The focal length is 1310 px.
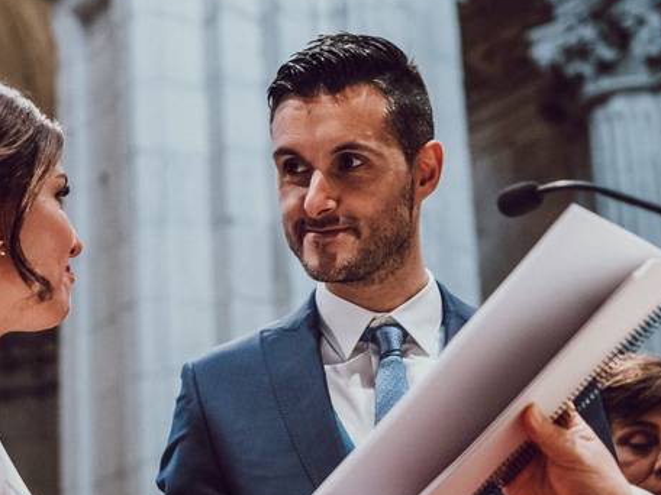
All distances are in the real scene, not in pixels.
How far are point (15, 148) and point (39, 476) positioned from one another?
531 inches

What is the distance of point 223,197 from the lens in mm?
5131

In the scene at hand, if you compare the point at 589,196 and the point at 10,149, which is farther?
the point at 589,196

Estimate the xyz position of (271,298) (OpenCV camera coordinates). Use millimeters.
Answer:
(-227, 199, 5071)

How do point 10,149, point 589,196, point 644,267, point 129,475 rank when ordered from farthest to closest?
point 589,196 > point 129,475 > point 10,149 > point 644,267

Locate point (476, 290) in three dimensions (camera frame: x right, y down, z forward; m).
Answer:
(0.59, 0.18, 5.39)

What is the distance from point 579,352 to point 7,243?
2.84ft

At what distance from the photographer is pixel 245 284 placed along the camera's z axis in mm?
5021

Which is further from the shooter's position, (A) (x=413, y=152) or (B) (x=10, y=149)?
(A) (x=413, y=152)

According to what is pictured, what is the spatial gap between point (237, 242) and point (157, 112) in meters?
0.62

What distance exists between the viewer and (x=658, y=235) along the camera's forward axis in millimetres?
7756

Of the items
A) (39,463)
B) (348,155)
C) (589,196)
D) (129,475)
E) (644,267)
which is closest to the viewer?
(644,267)

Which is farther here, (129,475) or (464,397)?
(129,475)

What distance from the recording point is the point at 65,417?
5.25m

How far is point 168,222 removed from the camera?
5073mm

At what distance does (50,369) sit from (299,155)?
13.0 metres

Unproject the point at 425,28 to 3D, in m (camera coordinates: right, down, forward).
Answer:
(0.39, -0.90, 5.51)

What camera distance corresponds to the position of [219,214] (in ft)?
16.8

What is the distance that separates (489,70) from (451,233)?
198 inches

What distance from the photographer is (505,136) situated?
32.6 feet

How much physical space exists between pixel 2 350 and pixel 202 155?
34.0 feet

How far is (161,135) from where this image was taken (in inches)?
203

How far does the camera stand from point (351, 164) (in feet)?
7.81
